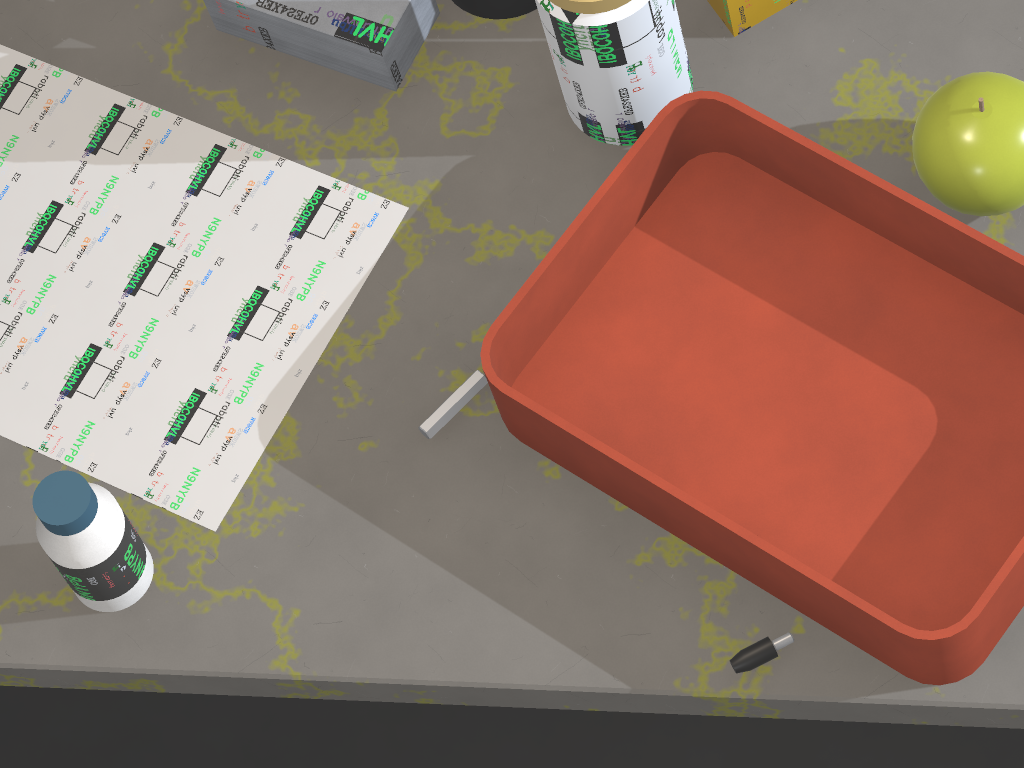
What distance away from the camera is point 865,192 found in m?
1.77

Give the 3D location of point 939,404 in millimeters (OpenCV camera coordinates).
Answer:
(218, 10, 1759)

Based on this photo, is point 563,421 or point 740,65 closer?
point 563,421

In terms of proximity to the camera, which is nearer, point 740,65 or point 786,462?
point 786,462

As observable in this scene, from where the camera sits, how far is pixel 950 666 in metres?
1.68

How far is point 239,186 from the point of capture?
6.209 feet

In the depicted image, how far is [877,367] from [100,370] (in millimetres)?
417

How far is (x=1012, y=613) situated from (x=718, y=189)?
292mm

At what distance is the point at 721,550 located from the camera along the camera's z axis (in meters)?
1.72

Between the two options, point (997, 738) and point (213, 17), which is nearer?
point (213, 17)

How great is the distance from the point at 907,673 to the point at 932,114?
0.954 feet

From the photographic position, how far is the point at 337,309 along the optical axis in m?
1.85

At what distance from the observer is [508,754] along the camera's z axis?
265.4cm

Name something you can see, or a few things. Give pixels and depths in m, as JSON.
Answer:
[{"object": "bin", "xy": [788, 380], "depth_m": 1.780}, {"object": "bottle", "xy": [91, 542], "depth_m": 1.727}]

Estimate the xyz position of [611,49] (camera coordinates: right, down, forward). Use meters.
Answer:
(0.051, -0.171, 1.770)

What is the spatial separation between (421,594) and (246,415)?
14.6 centimetres

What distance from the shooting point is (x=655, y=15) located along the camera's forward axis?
1.77m

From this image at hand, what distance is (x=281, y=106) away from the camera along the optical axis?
1912mm
